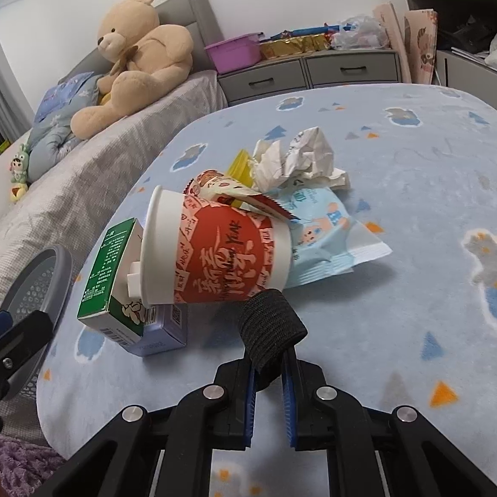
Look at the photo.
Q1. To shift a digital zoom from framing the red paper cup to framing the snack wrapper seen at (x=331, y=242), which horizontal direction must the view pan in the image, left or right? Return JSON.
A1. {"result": "right"}

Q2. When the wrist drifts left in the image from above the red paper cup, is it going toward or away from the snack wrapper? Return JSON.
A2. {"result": "away from"}

